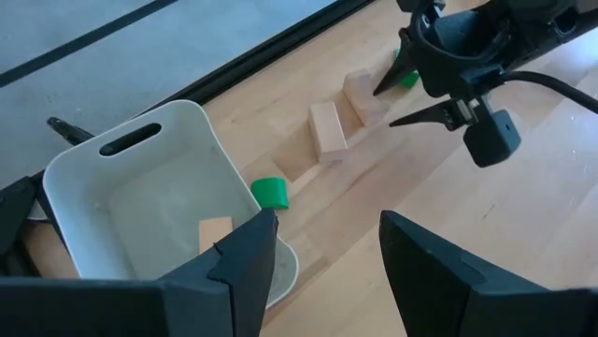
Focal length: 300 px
Distance between the green block at pixel (272, 192) and the white bin at pixel (58, 177) please
In metres, please. Format: JSON
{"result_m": 0.185}
What's the camera depth reading for the surface at (32, 39) (metres)? Format: JSON
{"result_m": 1.383}
Tell me the distance between the camera and the white bin at pixel (58, 177). In metres, please. Format: JSON
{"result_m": 0.249}
The green block at pixel (272, 192) vs the surface at (307, 82): is the first one nearer the camera? Format: JSON
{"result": true}
What's the camera's distance to the surface at (389, 251) (metres)? Format: JSON
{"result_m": 0.095}
Find the depth of the surface at (267, 89). In metres, please. Format: JSON
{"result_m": 0.390}
